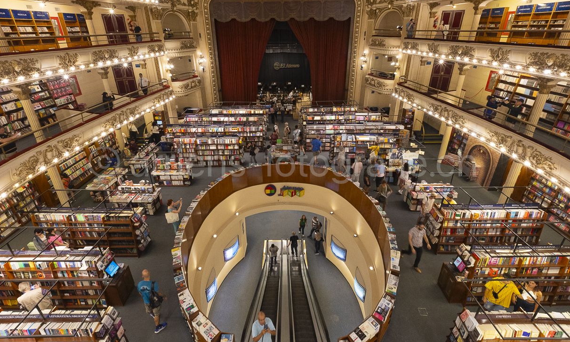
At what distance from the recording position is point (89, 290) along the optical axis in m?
6.10

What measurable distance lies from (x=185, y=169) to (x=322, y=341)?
24.2ft

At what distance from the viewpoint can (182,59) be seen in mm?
18381

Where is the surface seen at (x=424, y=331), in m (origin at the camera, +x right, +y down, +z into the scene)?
(2.67, 3.08, 5.30)

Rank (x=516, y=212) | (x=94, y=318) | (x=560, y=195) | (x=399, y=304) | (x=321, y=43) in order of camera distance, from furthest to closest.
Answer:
(x=321, y=43) > (x=560, y=195) > (x=516, y=212) > (x=399, y=304) > (x=94, y=318)

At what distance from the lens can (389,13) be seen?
16.7 metres

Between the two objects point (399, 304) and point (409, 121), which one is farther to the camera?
point (409, 121)

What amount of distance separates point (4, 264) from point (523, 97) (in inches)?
626

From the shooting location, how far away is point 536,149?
690cm

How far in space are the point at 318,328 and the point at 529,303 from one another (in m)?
4.49

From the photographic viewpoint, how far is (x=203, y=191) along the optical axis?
8.13m

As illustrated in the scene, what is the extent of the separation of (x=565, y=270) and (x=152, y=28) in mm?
17782

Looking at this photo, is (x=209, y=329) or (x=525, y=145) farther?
(x=525, y=145)

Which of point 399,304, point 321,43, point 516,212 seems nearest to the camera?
point 399,304

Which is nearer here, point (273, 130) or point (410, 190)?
point (410, 190)

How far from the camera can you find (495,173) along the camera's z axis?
1030 centimetres

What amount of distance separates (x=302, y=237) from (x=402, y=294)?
573cm

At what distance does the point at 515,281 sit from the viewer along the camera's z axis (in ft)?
14.2

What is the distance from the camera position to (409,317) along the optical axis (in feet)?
18.2

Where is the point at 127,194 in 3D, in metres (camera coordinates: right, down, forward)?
(-5.09, 0.75, 8.81)

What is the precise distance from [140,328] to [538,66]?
10.9m

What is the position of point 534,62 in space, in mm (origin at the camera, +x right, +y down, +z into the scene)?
(6301, -2730, 6962)

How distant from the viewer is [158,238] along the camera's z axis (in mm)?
7948
